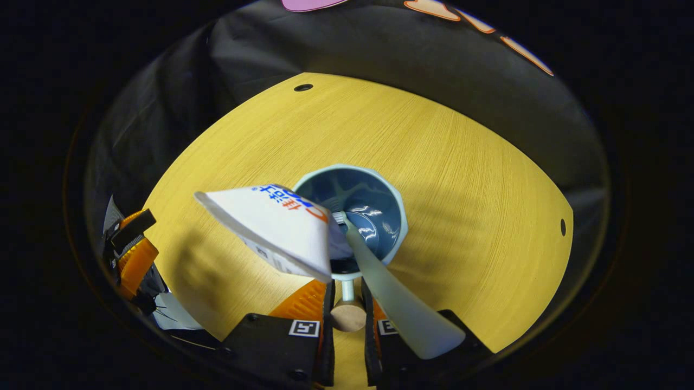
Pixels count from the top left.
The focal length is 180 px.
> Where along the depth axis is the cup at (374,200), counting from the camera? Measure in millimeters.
Close to 133 mm.
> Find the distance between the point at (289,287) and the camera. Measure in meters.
Around 0.169 m.
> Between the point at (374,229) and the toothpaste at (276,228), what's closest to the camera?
the toothpaste at (276,228)
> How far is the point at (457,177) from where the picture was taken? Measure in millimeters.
Roughly 226 mm from the viewpoint.
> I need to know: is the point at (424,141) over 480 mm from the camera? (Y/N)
N.
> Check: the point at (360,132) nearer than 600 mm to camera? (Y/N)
Y.
